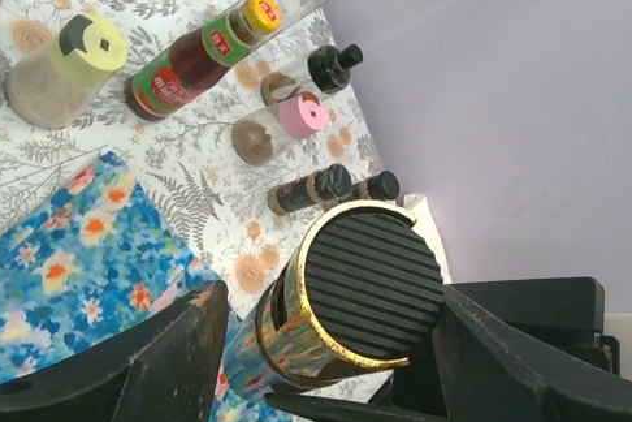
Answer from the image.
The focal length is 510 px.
Query: Looking at the fingertips, which is closer: the small shaker near (329, 182) or the sauce bottle near (199, 59)? Format: JSON
Result: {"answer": "sauce bottle"}
